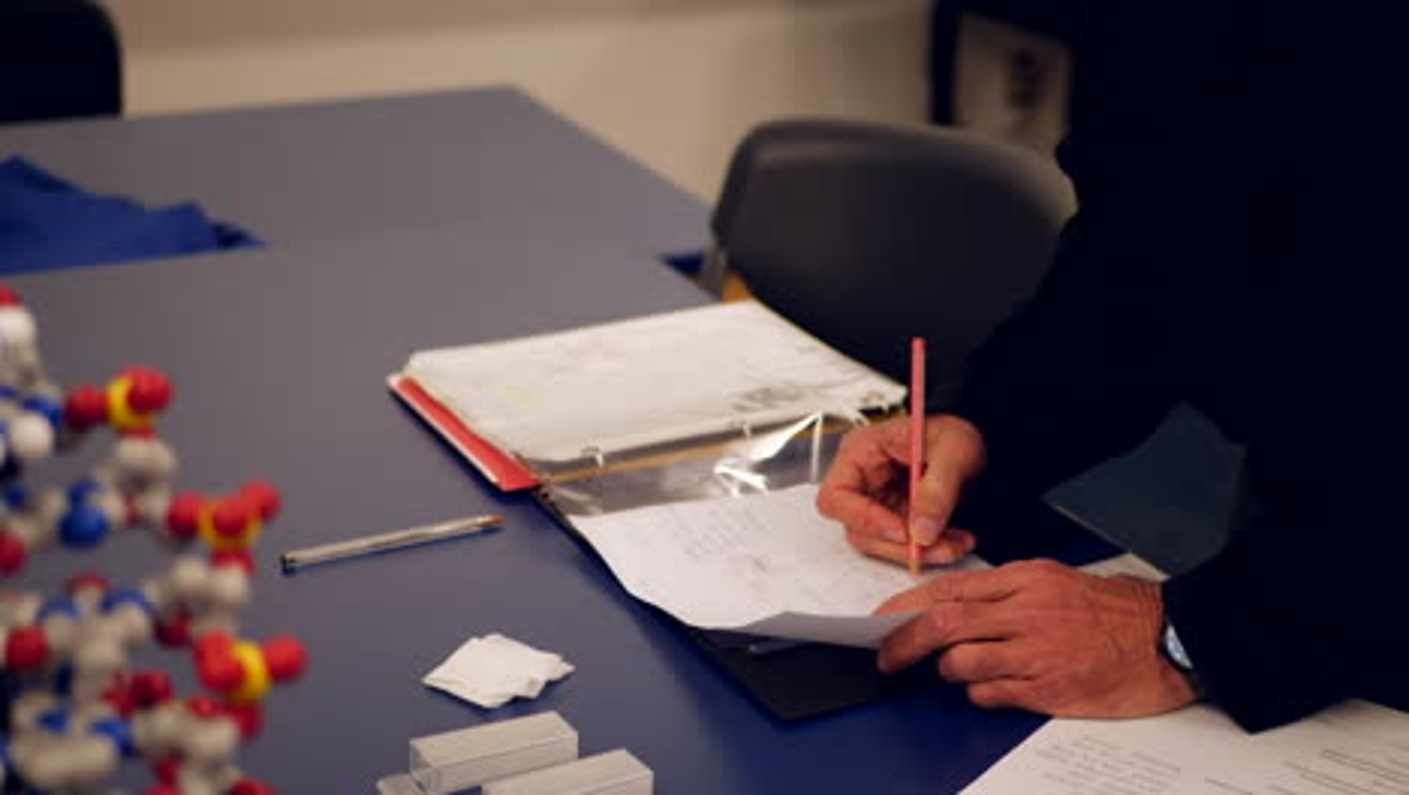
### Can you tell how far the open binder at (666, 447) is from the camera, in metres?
~1.725 metres

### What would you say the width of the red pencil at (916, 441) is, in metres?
~0.007 metres

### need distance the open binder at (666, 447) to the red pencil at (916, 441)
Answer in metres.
~0.200 metres

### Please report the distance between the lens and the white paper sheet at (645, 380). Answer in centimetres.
~179.0 centimetres

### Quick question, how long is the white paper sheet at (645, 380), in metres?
~0.323 metres

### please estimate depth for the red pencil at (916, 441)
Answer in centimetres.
~159.6 centimetres

